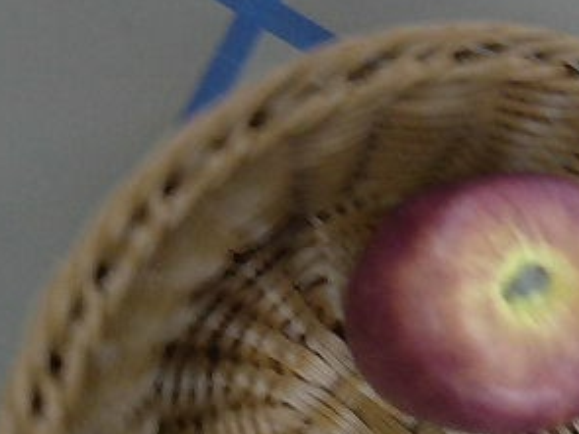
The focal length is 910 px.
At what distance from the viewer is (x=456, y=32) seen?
0.23 metres

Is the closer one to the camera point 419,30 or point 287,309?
point 419,30

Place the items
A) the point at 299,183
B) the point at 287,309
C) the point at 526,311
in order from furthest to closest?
the point at 287,309, the point at 299,183, the point at 526,311

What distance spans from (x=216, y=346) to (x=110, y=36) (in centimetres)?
9.9

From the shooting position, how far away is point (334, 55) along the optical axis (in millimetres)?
226

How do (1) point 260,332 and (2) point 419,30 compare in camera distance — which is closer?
(2) point 419,30

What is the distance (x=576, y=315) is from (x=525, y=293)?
0.046 ft

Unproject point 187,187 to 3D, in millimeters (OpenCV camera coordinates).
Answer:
(-24, -7, 214)

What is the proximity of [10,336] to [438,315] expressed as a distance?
132 millimetres

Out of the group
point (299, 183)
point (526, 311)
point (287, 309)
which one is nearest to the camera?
point (526, 311)

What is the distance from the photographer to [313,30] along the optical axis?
0.960 feet

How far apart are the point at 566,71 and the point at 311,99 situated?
0.07 meters

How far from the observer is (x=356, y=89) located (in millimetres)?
226

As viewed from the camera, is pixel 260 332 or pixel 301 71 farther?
pixel 260 332

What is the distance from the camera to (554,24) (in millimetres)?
308

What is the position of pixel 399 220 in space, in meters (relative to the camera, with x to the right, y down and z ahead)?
(0.028, 0.001, 0.235)

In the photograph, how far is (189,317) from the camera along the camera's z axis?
10.42 inches

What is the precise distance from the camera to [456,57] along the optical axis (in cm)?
23.6

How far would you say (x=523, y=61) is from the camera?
0.772ft

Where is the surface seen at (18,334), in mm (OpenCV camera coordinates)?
(-82, 35, 273)

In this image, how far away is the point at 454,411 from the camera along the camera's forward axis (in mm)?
226

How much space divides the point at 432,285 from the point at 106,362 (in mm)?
83

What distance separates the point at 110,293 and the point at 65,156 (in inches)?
3.22
